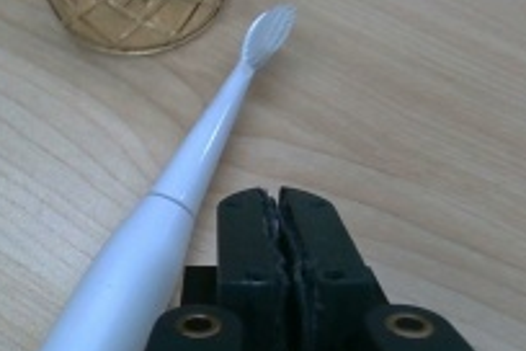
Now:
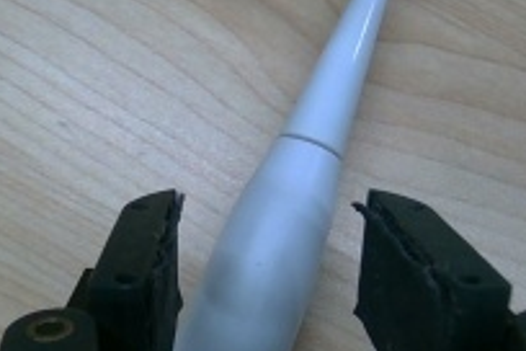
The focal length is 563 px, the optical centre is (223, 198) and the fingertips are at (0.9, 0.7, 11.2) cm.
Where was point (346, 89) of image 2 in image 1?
[204, 162]
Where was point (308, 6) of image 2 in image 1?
[187, 107]
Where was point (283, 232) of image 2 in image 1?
[138, 265]
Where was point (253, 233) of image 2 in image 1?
[112, 265]
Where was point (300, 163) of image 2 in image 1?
[159, 216]
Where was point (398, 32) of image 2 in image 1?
[256, 129]
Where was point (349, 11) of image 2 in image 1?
[212, 106]
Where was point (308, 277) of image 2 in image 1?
[154, 300]
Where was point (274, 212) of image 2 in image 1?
[132, 251]
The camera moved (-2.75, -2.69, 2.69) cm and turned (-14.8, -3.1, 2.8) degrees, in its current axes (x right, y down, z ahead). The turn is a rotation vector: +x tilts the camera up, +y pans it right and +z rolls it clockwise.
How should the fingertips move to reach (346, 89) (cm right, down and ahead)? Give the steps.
In image 1: (204, 162)
Lens distortion: small
With the camera's turn undone = (204, 162) rotated by (14.8, 3.1, -2.8) degrees = (229, 10)
Parallax in x = 229 - 346 = -117 px
Pixels from centre = 229 - 223 = 6 px
Depth = (focal length * move right - pixels from centre * move ahead) / parallax = (563 * (-2.75) - 6 * 2.69) / (-117) = (-1548.25 - 16.14) / (-117) = -1564.39 / (-117) = 13.4 cm
Right of the camera = (x - centre x) * depth / focal length = (346 - 223) * 13.4 / 563 = 2.9 cm
Down from the camera = (y - centre y) * depth / focal length = (89 - 198) * 13.4 / 563 = -2.6 cm
Offset = (right, down, depth) - fingertips = (2.9, -2.6, 13.4) - (0.9, 0.7, 11.2) = (2.0, -3.3, 2.2) cm
Between the fingers? no
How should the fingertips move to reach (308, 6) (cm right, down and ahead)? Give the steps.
In image 1: (187, 107)
Lens distortion: small
With the camera's turn undone = (187, 107) rotated by (14.8, 3.1, -2.8) degrees = (208, -51)
Parallax in x = 208 - 308 = -100 px
Pixels from centre = 208 - 223 = -15 px
Depth = (focal length * move right - pixels from centre * move ahead) / parallax = (563 * (-2.75) - (-15) * 2.69) / (-100) = (-1548.25 - (-40.35)) / (-100) = -1507.9 / (-100) = 15.1 cm
Right of the camera = (x - centre x) * depth / focal length = (308 - 223) * 15.1 / 563 = 2.3 cm
Down from the camera = (y - centre y) * depth / focal length = (6 - 198) * 15.1 / 563 = -5.1 cm
Offset = (right, down, depth) - fingertips = (2.3, -5.1, 15.1) - (0.9, 0.7, 11.2) = (1.4, -5.8, 3.9) cm
Between the fingers? no
